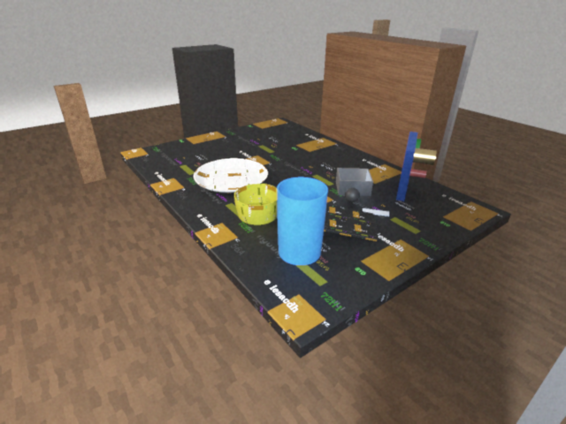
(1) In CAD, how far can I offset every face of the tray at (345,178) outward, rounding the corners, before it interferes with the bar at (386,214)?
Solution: about 2.9 in
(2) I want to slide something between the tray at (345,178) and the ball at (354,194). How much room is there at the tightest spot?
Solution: about 0.6 in
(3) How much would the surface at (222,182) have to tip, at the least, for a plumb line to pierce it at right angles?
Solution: about 0°
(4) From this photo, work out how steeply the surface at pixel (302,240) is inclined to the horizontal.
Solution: about 88°
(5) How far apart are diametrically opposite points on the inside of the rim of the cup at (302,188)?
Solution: about 3.7 in
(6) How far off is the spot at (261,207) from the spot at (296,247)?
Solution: about 6.5 in
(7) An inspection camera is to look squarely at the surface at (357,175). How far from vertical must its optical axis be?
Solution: about 90°
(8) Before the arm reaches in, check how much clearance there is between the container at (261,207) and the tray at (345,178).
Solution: about 7.3 in
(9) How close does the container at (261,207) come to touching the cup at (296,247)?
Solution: about 3.1 in
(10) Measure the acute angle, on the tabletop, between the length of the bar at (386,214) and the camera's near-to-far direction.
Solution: about 77°
